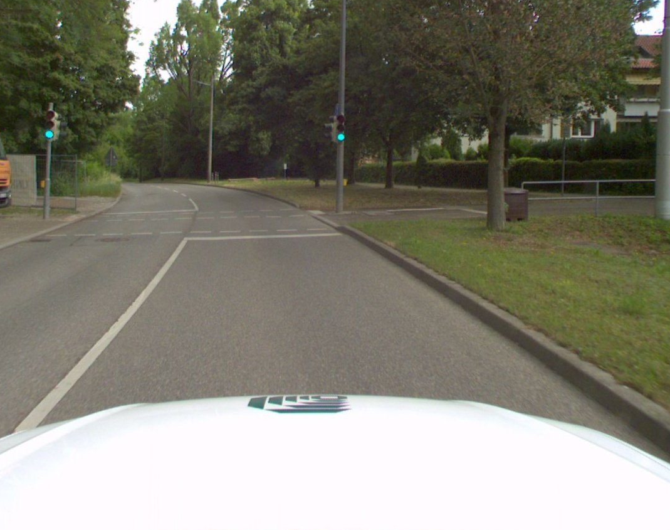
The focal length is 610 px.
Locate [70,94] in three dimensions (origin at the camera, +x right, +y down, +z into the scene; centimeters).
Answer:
(-1306, -818, 2802)

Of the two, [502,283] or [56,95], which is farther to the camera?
[56,95]

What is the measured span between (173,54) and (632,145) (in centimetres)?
5162

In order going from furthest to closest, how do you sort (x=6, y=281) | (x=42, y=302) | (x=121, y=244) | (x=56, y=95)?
(x=56, y=95)
(x=121, y=244)
(x=6, y=281)
(x=42, y=302)

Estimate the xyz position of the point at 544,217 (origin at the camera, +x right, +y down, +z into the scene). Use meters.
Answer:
(5.21, -1.24, 15.85)

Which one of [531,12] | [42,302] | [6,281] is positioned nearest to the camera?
[42,302]

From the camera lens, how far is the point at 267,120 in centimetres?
2893

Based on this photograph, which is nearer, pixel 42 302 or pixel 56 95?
pixel 42 302

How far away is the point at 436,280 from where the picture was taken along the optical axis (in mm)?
7902

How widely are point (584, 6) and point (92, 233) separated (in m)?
11.5

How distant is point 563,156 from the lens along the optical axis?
2951 cm

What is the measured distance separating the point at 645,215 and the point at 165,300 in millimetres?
13476

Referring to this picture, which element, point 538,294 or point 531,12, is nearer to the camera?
point 538,294

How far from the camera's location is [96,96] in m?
29.3

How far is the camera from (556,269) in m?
7.95

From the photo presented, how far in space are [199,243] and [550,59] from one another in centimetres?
754

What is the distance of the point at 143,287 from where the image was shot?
795 centimetres

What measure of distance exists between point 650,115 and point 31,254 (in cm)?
4372

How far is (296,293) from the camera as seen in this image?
24.6ft

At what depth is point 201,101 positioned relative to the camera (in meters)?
66.6

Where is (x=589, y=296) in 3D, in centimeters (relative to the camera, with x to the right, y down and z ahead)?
(250, 27, 642)

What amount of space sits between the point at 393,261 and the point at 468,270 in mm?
2081

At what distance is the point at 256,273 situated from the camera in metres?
8.93
